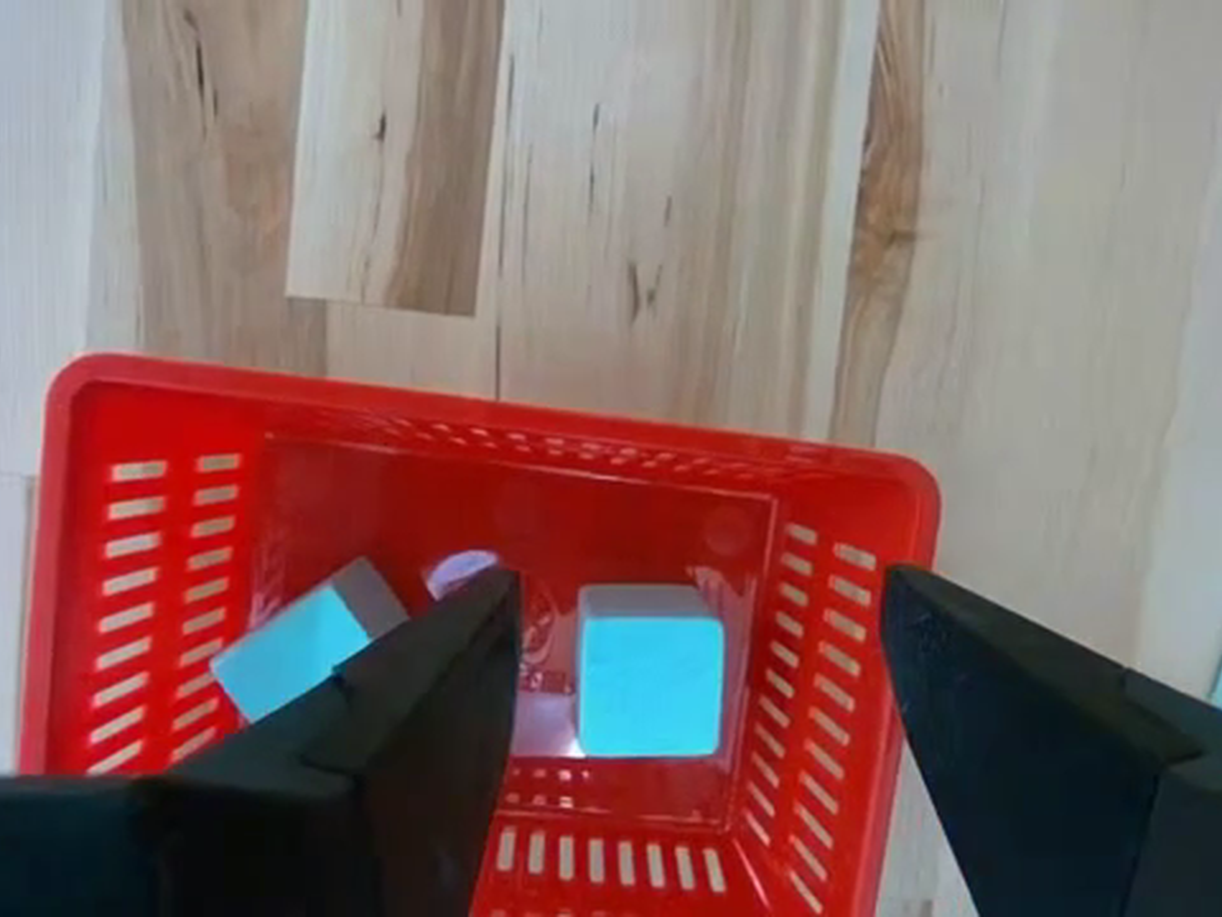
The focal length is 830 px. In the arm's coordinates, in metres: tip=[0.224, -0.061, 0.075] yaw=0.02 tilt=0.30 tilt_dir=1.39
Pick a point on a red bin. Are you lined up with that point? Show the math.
Red bin: at (105, 485)
Where the gripper would land: (658, 526)
Offset right in the picture ≈ -0.102 m
Offset up in the picture ≈ 0.014 m
Picture right, in the arm's axes = (cos(yaw), sin(yaw)) = (cos(0.02), sin(0.02)) = (1.000, 0.020)
Picture up, in the arm's axes = (-sin(yaw), cos(yaw)) = (-0.020, 1.000)
Move = offset right × picture right + offset up × picture up = -0.102 × (1.000, 0.020) + 0.014 × (-0.020, 1.000) = (-0.102, 0.012) m
Goal = tip + move = (0.224, -0.061) + (-0.102, 0.012) = (0.122, -0.049) m
Length of the move = √((-0.102)² + 0.012²) = 0.103 m
Lined up (within 0.02 m)? 0.103 ≥ 0.02, so no
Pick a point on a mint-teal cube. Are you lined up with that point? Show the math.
Mint-teal cube: at (650, 686)
Where the gripper would land: (658, 526)
Offset right in the picture ≈ -0.005 m
Offset up in the picture ≈ -0.029 m
Picture right, in the arm's axes = (cos(yaw), sin(yaw)) = (cos(0.02), sin(0.02)) = (1.000, 0.020)
Picture up, in the arm's axes = (-sin(yaw), cos(yaw)) = (-0.020, 1.000)
Move = offset right × picture right + offset up × picture up = -0.005 × (1.000, 0.020) + (-0.029) × (-0.020, 1.000) = (-0.004, -0.029) m
Goal = tip + move = (0.224, -0.061) + (-0.004, -0.029) = (0.220, -0.090) m
Length of the move = √((-0.004)² + (-0.029)²) = 0.029 m
Lined up (within 0.02 m)? 0.029 ≥ 0.02, so no
